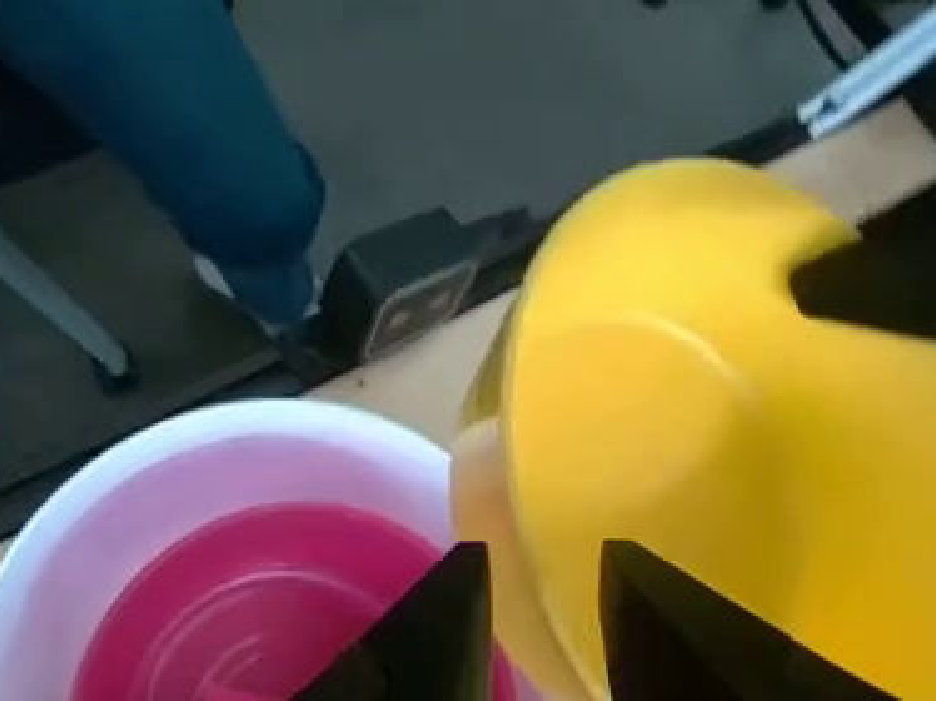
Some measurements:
How far is the pink bowl located at <216, 644> beyond where the jaws currently end, along the gripper axis?
(A) 7.2 cm (B) 12.0 cm
Answer: (B)
Would lining up on the large white bowl located at <138, 469> mean heading right?
(A) Yes (B) No
Answer: (B)
Which way and how far, horizontally and vertically, to line the fingers up with the pink bowl located at <216, 644>?
(A) left 9.2 cm and up 9.5 cm (B) right 9.2 cm and down 9.5 cm (C) right 9.2 cm and up 9.5 cm (D) left 9.2 cm and down 9.5 cm
Answer: (D)
how far till the fingertips are even with the large white bowl located at <138, 469>
(A) 99.2 cm (B) 22.5 cm (C) 10.7 cm (D) 47.2 cm
Answer: (C)
Is the yellow bowl located at <739, 456> within a radius of 14 cm around the gripper fingertips?
(A) Yes (B) No
Answer: (A)
